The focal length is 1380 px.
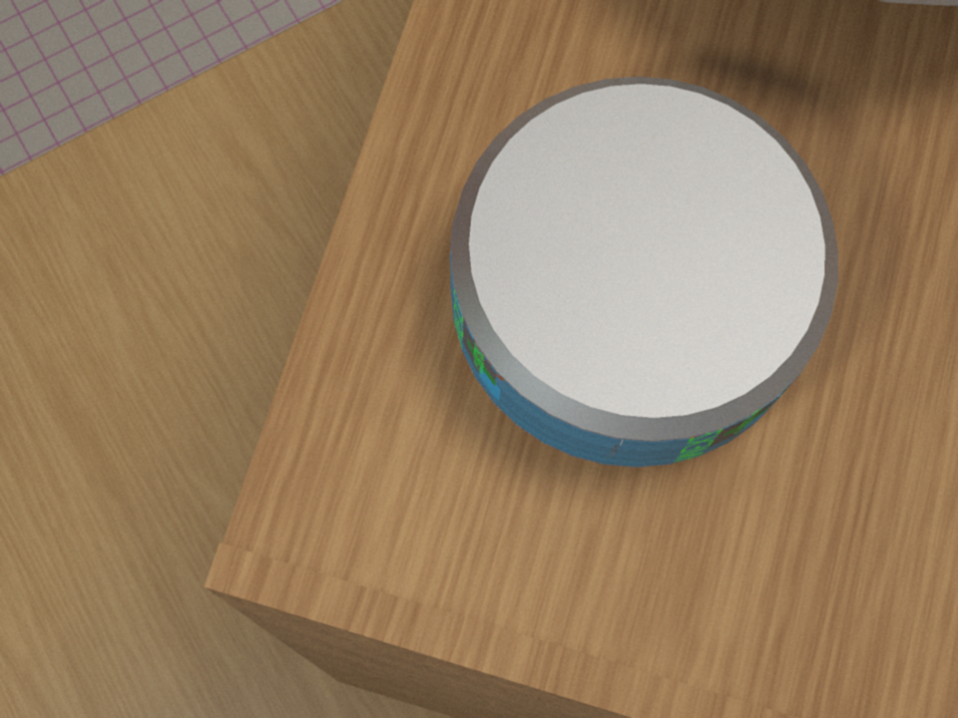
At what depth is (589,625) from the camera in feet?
1.016

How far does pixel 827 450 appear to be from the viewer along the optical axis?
0.322 metres

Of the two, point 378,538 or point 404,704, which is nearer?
point 378,538

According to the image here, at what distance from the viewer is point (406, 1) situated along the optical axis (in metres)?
0.758

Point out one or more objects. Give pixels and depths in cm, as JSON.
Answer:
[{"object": "can", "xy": [640, 270], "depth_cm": 29.6}]

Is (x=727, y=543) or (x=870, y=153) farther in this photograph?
(x=870, y=153)

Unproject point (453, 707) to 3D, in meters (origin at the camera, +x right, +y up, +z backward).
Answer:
(-0.010, -0.137, -0.541)

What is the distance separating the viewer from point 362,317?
1.081 ft

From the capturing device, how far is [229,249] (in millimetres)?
716

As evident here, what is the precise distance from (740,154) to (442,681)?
175 millimetres

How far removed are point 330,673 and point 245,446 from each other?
14.6 cm

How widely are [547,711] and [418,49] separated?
0.591 feet

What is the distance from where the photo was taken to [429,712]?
0.651 metres

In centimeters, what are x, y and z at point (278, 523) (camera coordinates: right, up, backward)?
(-4.6, -3.7, -31.5)

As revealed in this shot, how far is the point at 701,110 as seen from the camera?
0.308m

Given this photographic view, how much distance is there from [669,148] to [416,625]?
0.394ft

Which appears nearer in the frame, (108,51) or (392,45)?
(392,45)

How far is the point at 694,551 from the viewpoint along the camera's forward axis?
315 millimetres
